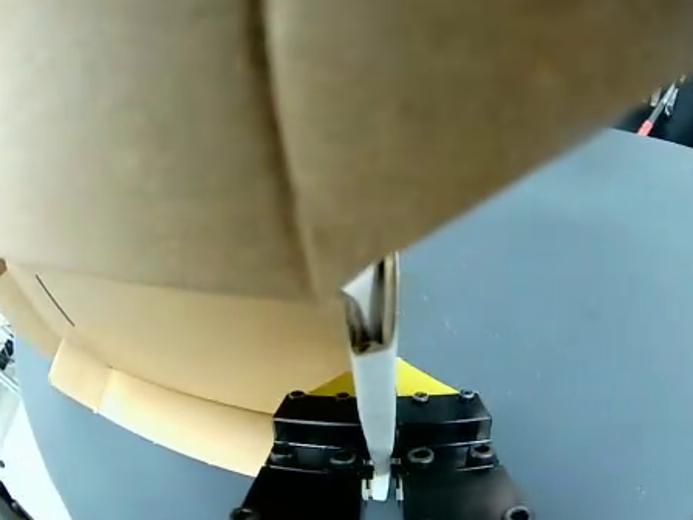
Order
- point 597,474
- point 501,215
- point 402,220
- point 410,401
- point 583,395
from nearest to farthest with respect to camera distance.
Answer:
1. point 402,220
2. point 410,401
3. point 597,474
4. point 583,395
5. point 501,215

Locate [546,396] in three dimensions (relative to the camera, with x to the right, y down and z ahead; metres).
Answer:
(0.114, 0.082, 0.152)

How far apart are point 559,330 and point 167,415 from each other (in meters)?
0.245

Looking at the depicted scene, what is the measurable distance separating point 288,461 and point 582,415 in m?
0.168

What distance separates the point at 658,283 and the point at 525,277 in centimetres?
12.0

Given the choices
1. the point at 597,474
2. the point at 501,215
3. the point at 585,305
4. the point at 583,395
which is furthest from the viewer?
the point at 501,215

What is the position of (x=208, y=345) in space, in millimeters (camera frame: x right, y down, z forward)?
(-56, 34, 120)

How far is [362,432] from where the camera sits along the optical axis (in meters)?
0.075

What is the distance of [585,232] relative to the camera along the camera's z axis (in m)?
0.225

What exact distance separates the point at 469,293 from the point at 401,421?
6.51 inches

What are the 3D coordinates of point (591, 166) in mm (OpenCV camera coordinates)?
(276, -106, 283)

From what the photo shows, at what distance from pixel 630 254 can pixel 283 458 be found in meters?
0.283

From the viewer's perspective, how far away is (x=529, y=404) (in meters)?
0.153

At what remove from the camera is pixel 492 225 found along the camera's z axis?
0.263 m

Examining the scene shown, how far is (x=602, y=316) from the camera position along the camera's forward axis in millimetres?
172

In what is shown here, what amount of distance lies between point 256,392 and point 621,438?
7.88 inches

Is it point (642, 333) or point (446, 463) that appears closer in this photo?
point (446, 463)

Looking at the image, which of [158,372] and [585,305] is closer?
[158,372]

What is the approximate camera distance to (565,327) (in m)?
0.178

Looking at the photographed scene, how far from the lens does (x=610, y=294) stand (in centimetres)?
17.9

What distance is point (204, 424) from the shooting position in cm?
14.4

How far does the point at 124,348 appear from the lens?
14.6 cm

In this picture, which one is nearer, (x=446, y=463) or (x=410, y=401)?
(x=446, y=463)
